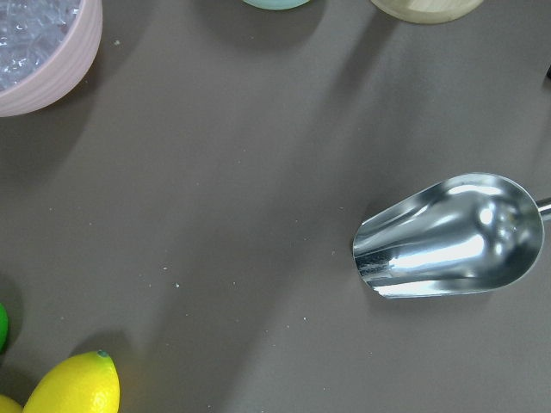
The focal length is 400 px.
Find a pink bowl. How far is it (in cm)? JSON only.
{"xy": [67, 64], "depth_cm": 31.5}
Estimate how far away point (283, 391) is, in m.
0.35
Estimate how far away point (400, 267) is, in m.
0.35
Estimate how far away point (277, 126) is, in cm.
38.2
